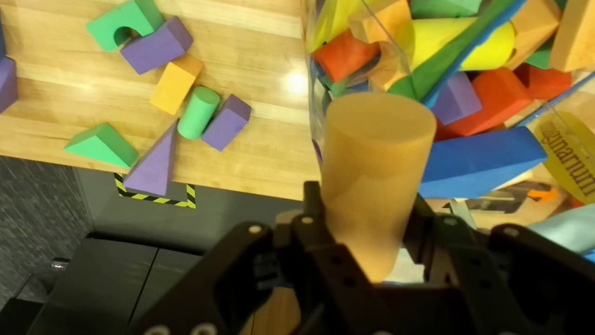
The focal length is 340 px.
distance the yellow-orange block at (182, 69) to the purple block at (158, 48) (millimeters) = 37
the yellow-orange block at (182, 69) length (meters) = 0.084
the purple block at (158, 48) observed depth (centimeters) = 41.2
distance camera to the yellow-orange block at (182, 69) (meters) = 0.434
